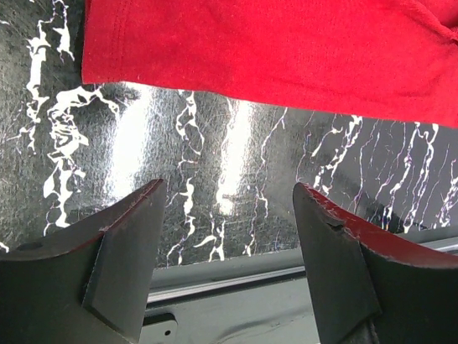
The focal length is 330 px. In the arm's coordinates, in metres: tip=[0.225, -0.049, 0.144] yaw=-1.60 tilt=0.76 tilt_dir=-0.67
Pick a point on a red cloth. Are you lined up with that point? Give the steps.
Red cloth: pixel (367, 28)
Going straight down, the gripper lands at: (147, 127)
Gap right in the image ≈ 0.234 m
Gap up in the image ≈ 0.085 m
Image right, in the arm's axes = (cos(yaw), sin(yaw)) = (cos(-1.60), sin(-1.60)) = (-0.029, -1.000)
Image up, in the arm's axes = (-sin(yaw), cos(yaw)) = (1.000, -0.029)
Move = gap right * image right + gap up * image up = 0.234 * (-0.029, -1.000) + 0.085 * (1.000, -0.029) = (0.078, -0.236) m
Goal = tip + move = (0.225, -0.049) + (0.078, -0.236) = (0.303, -0.285) m
Length of the move = sqrt(0.078^2 + (-0.236)^2) = 0.249 m
Lined up (within 0.02 m)? 0.249 >= 0.02, so no
